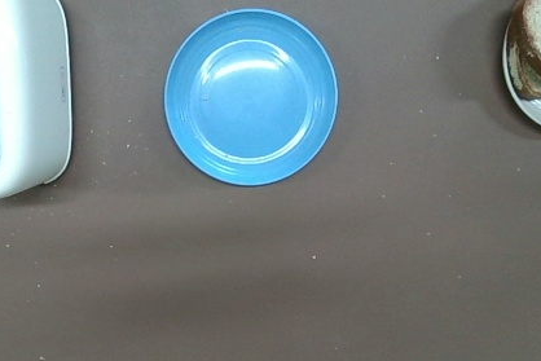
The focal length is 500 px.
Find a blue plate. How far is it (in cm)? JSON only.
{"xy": [250, 96], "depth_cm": 59.1}
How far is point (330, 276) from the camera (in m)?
0.645
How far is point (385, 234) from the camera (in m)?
0.634
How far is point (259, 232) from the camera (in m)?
0.632
